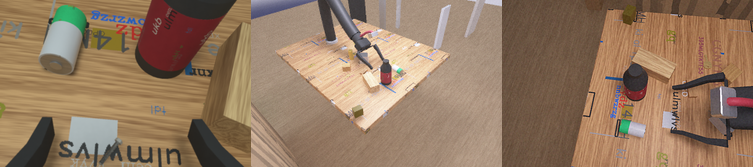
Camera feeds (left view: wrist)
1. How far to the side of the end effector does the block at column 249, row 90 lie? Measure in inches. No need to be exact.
4 to the right
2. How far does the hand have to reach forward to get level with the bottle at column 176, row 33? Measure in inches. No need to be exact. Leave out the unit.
2
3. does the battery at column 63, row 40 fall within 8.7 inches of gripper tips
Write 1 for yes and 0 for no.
1
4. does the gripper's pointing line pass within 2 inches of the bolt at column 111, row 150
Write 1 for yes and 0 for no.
1
